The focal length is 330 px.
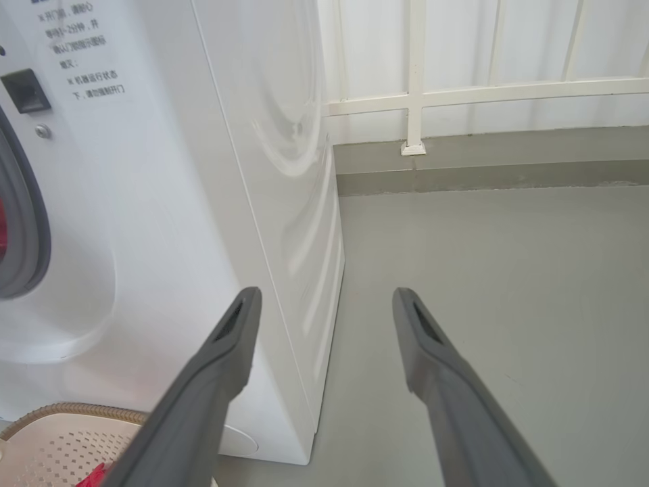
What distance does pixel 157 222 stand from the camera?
19.8 centimetres

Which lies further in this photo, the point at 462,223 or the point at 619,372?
the point at 462,223

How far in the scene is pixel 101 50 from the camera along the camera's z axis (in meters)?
0.143

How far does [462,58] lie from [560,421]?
889mm

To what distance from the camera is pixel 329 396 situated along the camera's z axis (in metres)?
0.503

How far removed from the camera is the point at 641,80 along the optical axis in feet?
2.742

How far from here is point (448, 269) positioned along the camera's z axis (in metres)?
0.701

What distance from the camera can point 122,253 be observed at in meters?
0.219

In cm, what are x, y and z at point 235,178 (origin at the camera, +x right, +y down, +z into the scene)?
(-6.0, -4.4, 22.1)

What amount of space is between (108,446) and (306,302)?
1.041 ft

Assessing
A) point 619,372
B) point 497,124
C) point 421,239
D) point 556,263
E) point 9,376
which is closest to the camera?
point 9,376

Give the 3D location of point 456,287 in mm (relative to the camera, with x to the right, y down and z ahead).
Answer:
(257, 87, 655)

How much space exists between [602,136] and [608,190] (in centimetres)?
21.2

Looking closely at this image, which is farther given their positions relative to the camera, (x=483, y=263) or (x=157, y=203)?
(x=483, y=263)

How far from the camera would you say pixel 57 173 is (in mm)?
209

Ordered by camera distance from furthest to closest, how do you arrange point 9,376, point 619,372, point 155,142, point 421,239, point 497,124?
point 497,124, point 421,239, point 619,372, point 9,376, point 155,142

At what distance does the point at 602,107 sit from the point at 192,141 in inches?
49.29

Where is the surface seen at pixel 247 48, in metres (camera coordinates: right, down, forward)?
(-0.056, -0.141, 0.235)

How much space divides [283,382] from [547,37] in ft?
3.492

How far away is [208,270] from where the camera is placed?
0.216m

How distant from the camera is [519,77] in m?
0.920

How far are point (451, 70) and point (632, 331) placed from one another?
76.1cm

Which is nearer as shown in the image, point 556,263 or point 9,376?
point 9,376
